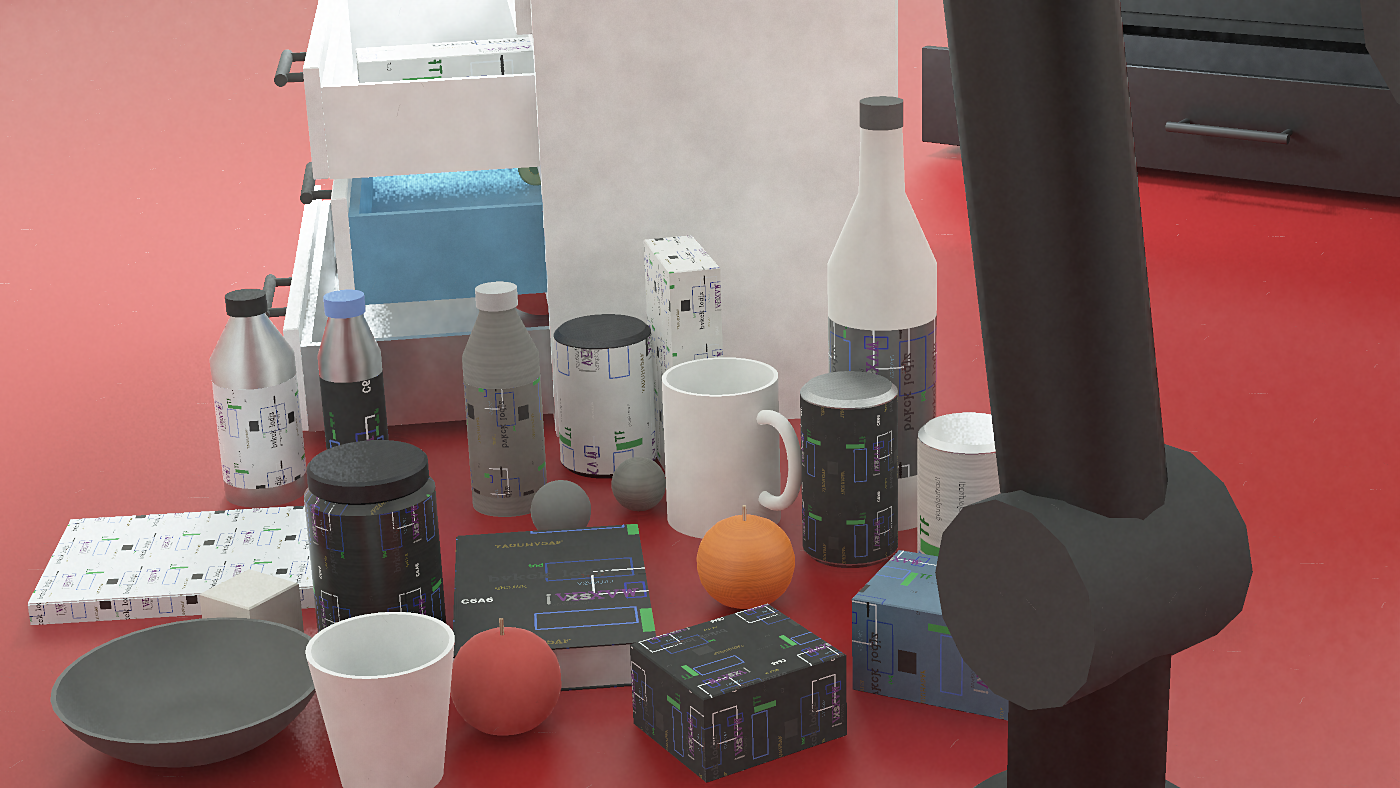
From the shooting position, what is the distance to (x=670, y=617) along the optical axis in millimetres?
1392

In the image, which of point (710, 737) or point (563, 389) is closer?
point (710, 737)

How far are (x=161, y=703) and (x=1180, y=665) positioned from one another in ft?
2.036

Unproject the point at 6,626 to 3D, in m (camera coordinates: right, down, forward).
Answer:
(-0.459, 0.154, 1.412)

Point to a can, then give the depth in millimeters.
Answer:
[604,393], 1594 millimeters

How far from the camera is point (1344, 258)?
82.70 inches

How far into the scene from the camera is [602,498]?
5.201ft

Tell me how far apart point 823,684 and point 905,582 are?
10.2 centimetres

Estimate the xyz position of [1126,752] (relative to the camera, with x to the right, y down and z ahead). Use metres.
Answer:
(0.204, 0.171, 1.020)

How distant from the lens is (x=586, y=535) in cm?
144.9

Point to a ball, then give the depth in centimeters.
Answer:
[638,483], 153.7 centimeters

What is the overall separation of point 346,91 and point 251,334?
203 mm

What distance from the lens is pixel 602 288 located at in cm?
167.2

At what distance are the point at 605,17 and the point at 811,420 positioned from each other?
0.376m

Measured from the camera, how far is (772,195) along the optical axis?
5.462ft

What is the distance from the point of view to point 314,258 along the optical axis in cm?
191.3

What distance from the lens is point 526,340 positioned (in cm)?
153.2

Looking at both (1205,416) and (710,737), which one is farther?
(1205,416)

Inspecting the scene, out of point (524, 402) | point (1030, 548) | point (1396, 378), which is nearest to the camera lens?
point (1030, 548)
